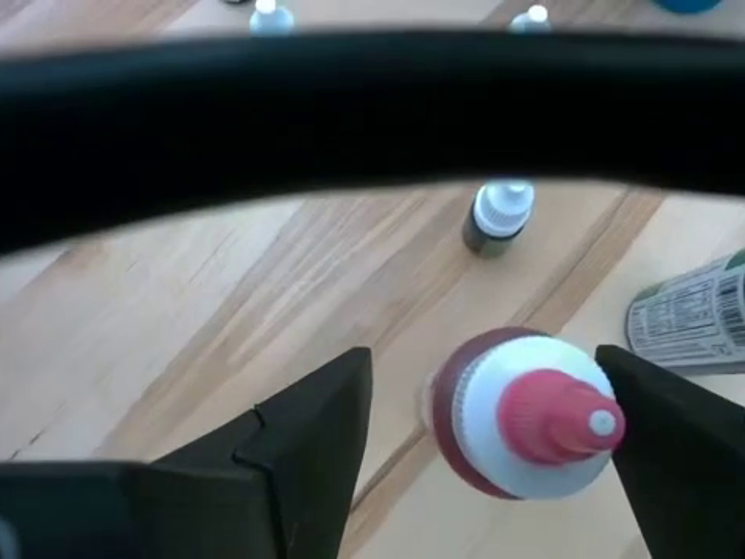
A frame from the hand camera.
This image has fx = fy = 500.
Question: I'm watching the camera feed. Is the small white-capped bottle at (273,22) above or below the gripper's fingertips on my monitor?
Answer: above

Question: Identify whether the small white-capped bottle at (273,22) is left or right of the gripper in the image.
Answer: left

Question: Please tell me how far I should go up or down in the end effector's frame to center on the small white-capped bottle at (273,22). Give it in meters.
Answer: up 0.085 m

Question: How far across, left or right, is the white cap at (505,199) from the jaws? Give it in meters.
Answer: right 0.010 m

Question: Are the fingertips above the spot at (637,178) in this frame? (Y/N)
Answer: N

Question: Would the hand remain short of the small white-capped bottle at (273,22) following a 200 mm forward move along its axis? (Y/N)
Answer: N

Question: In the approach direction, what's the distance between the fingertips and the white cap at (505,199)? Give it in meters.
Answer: about 0.064 m

